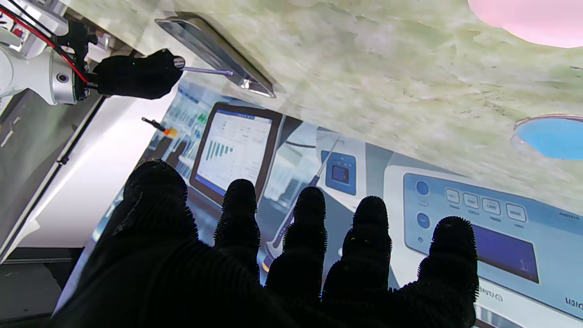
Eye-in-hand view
Between the point at (513, 78) and the blue round culture dish seen at (551, 137), which is nearer the lens? Answer in JSON. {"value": "point at (513, 78)"}
Of the metal tray seen at (214, 49) and the pink round paper seen at (529, 19), which lies nearer to the camera? Answer in JSON. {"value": "pink round paper"}
What's the depth to the point at (20, 287)? (Unit: mm) Answer in JSON. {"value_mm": 2505}
What depth would a depth sensor at the camera report for the point at (327, 183)? (Unit: mm) Answer in JSON. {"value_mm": 657}
Please tell me whether the point at (332, 41) or the point at (159, 81) is farther from the camera. Answer in JSON. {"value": "point at (159, 81)"}
Tell me if the point at (535, 125) is beyond 95 millimetres from the camera. Answer in JSON. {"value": true}
